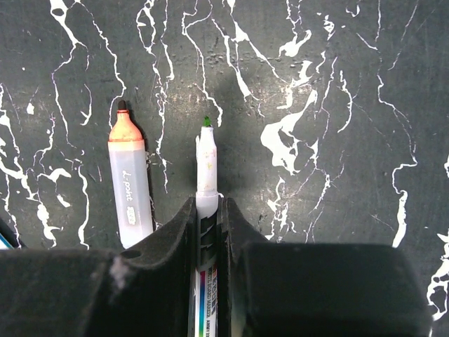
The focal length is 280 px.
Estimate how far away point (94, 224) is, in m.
0.207
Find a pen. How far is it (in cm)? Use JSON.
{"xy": [125, 144], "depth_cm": 17.9}
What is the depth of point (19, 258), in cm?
3.3
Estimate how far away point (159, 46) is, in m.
0.178
